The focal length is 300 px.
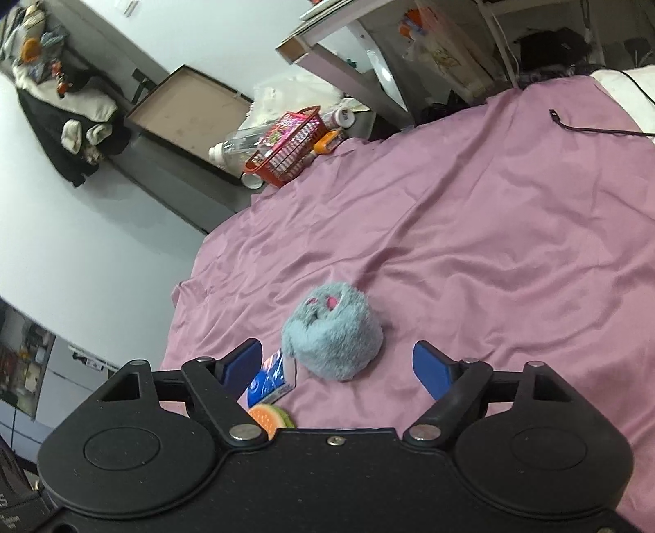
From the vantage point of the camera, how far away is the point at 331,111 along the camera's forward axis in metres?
0.622

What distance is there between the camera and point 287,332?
0.936 ft

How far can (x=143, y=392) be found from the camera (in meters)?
0.064

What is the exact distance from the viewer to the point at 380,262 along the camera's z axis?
0.320 meters

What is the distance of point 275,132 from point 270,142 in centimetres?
3.0

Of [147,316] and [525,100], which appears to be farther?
[147,316]

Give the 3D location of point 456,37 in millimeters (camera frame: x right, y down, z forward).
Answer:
(269, -520, 496)

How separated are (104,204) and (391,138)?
4.967ft

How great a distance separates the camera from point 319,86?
72.0 centimetres

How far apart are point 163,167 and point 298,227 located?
0.512 meters

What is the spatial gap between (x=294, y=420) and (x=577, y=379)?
0.268 metres

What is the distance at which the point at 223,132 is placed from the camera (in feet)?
2.704

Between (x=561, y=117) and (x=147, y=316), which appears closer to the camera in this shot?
(x=561, y=117)

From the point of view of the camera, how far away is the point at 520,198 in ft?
0.847

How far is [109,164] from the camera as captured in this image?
49.03 inches

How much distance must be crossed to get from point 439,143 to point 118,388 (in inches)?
16.00

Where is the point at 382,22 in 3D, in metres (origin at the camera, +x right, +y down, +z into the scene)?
(0.121, -0.643, 0.594)

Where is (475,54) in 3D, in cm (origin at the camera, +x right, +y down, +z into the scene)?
(32.1, -49.8, 52.0)

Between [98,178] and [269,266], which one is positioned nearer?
[269,266]

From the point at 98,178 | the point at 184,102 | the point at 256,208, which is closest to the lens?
the point at 256,208

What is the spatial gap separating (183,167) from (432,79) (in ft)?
2.464

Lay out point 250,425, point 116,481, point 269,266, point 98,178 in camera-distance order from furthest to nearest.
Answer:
point 98,178, point 269,266, point 250,425, point 116,481

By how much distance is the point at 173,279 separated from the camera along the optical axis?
1513mm
